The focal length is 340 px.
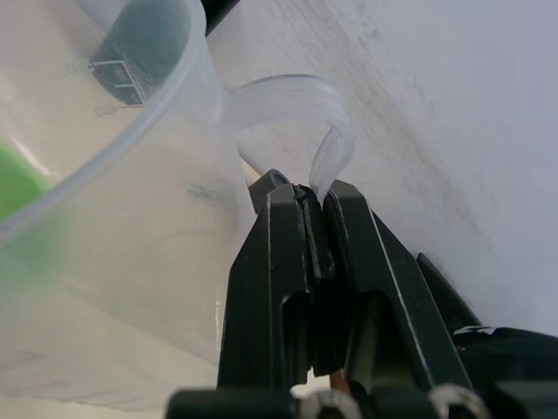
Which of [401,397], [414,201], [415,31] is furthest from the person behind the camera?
[414,201]

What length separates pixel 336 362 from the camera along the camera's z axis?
0.071 metres

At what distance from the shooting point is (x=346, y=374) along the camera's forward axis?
0.207ft

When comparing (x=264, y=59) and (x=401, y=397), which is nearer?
(x=401, y=397)

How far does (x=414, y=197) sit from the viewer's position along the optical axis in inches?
26.51

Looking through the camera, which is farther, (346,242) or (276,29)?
(276,29)

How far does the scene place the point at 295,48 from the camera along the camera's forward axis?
504mm

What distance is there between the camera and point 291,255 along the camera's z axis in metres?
0.061

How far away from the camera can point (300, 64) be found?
516 mm

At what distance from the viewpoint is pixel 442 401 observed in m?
0.051

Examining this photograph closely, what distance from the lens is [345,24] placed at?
480 millimetres

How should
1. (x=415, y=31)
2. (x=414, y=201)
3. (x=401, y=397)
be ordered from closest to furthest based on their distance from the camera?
(x=401, y=397)
(x=415, y=31)
(x=414, y=201)

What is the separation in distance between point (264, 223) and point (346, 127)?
31 millimetres

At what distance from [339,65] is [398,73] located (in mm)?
90

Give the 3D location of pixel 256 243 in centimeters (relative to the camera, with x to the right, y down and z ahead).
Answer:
(-0.4, 0.7, 6.3)

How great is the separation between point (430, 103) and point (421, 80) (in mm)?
42

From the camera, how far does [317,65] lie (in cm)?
51.7

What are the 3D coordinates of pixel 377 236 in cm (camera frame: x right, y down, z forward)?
(1.8, 0.6, 6.3)

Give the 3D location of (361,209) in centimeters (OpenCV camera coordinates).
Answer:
(1.6, 0.1, 6.9)

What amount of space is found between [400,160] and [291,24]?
301mm

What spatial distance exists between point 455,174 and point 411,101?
0.584 feet

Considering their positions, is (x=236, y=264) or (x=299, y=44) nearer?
(x=236, y=264)

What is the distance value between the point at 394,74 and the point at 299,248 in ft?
1.735
